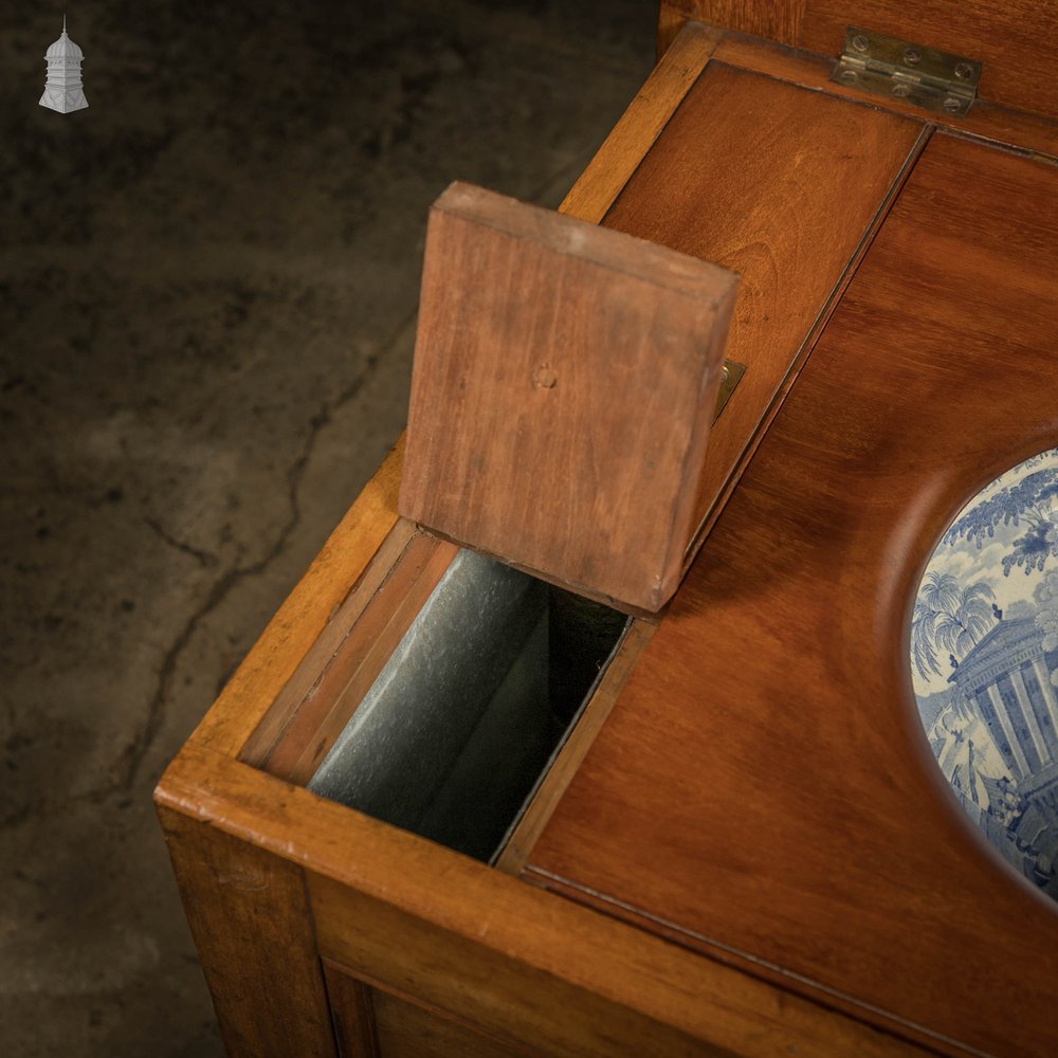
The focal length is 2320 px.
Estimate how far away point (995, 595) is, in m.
1.172
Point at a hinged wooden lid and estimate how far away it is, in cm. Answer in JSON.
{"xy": [561, 394], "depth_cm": 99.6}
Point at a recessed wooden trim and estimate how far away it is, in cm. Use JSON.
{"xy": [576, 747], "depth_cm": 100.9}
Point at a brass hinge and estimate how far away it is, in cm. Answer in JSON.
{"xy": [908, 72], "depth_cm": 125.3}
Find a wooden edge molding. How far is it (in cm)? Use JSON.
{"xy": [807, 349], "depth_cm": 114.3}
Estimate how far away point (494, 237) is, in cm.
96.7
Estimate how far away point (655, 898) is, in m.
0.966
